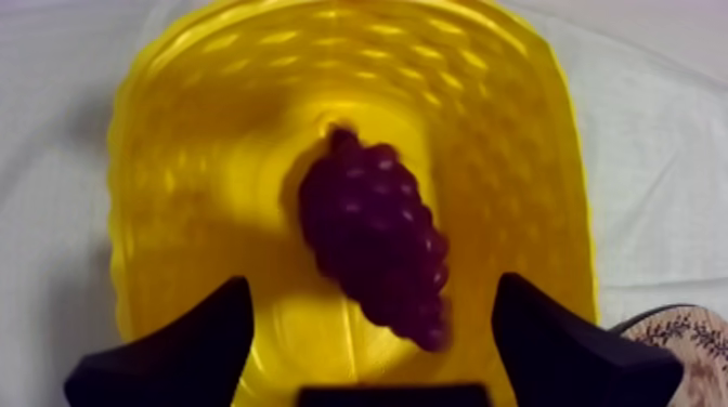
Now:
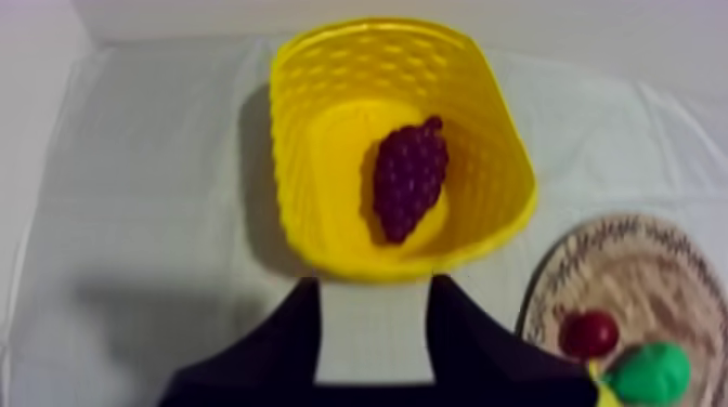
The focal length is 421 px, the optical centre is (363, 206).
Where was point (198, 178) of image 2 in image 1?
[77, 222]
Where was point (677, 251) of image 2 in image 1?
[721, 353]
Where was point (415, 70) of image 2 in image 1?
[426, 66]
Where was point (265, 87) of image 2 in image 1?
hidden
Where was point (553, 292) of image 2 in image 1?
out of view
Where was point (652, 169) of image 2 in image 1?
[724, 231]
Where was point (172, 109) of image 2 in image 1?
[47, 101]
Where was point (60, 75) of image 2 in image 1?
out of view
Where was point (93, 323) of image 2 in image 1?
out of view
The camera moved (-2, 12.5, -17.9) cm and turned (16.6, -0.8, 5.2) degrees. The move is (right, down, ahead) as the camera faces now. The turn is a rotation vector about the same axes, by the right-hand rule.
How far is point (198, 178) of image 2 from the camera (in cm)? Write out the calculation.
Same point in image 1: (77, 222)
Lens distortion: too large to triangulate
Estimated depth ≈ 40.5 cm
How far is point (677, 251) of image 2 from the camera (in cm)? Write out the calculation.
Same point in image 1: (721, 353)
Lens distortion: too large to triangulate
Estimated depth ≈ 39.9 cm
